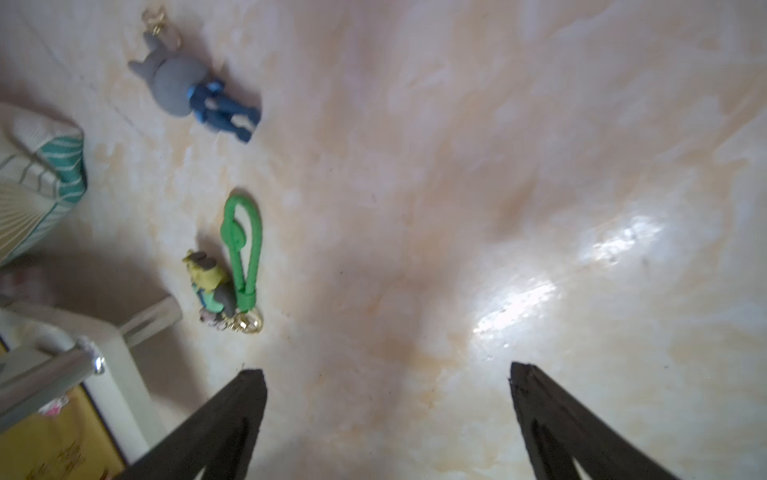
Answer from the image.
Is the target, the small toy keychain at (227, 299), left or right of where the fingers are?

left

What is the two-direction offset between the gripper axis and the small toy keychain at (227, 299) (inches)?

left by 5 in and down by 2 in

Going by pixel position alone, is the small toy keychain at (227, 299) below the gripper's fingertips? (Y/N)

N

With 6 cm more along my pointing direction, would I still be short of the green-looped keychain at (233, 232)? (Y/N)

Y

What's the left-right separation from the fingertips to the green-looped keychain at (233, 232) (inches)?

left by 5 in

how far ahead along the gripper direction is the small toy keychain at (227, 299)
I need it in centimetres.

10 cm

